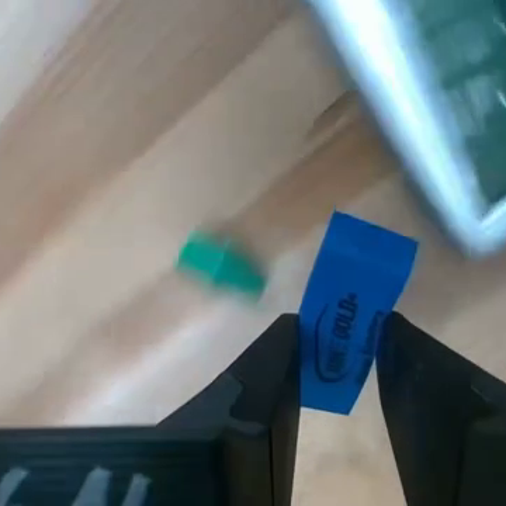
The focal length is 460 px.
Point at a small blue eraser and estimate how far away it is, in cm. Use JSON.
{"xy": [357, 274], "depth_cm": 9.6}
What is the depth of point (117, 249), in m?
0.135
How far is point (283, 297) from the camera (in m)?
0.134
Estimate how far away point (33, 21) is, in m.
0.116
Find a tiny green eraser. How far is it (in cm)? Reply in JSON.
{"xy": [221, 264], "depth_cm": 12.4}
